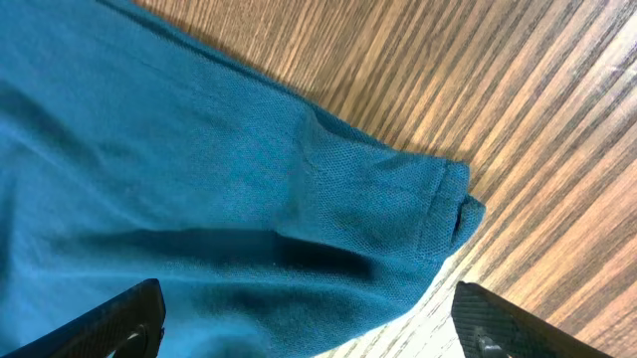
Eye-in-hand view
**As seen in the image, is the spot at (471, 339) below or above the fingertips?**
below

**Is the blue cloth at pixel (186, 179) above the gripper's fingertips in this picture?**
yes

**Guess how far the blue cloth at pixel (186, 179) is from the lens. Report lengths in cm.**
about 18.1 centimeters

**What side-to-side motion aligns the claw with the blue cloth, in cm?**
left by 7.3 centimeters

